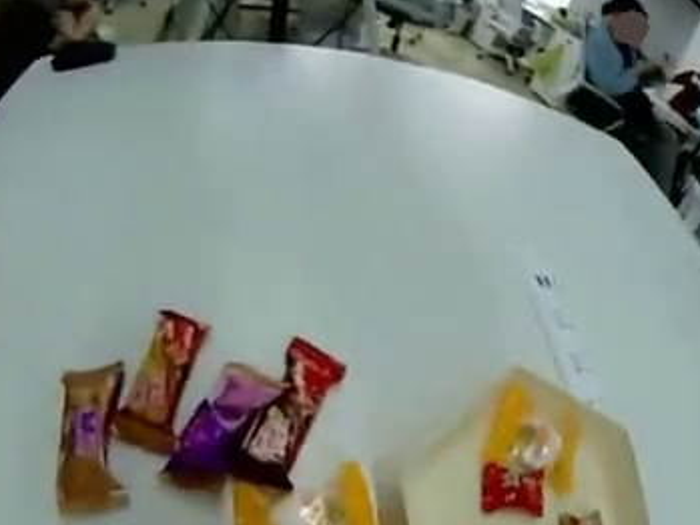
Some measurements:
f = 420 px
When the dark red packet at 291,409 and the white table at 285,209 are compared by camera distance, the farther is the white table.
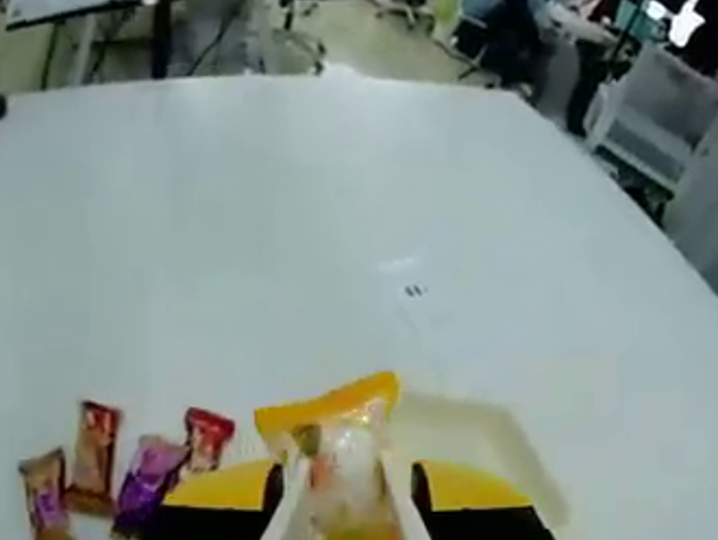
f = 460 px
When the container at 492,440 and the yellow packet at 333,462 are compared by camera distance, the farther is the container.
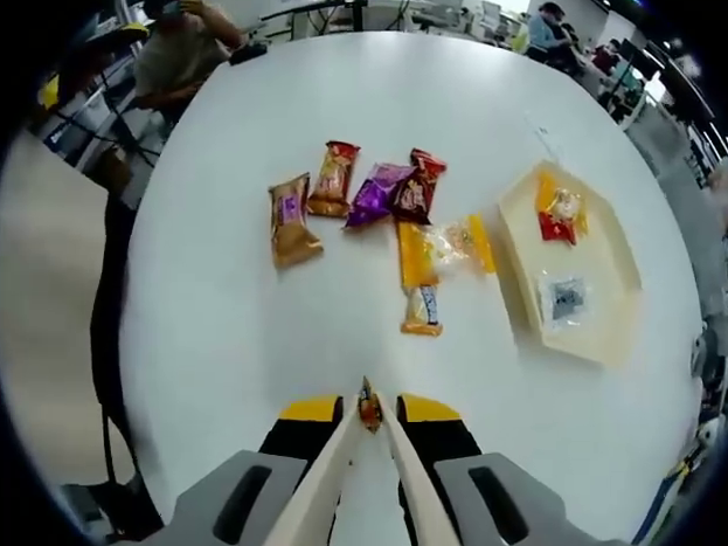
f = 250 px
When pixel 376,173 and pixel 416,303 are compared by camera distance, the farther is pixel 376,173.
